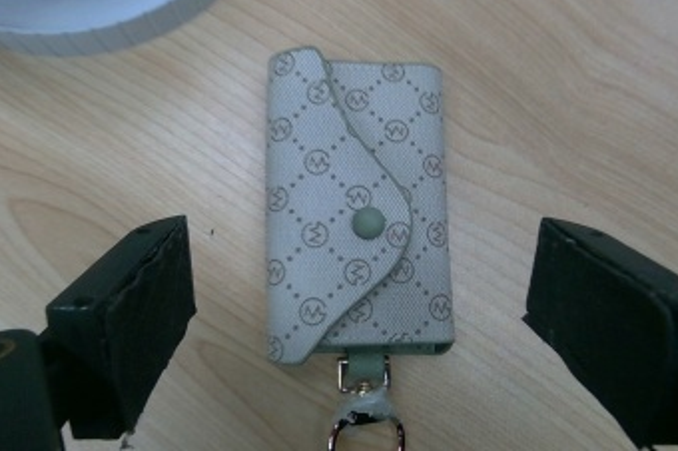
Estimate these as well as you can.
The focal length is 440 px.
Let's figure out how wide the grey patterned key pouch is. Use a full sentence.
The estimated width of the grey patterned key pouch is 6.2 cm.
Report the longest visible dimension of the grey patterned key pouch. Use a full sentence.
The longest side of the grey patterned key pouch is approximately 11.8 cm.
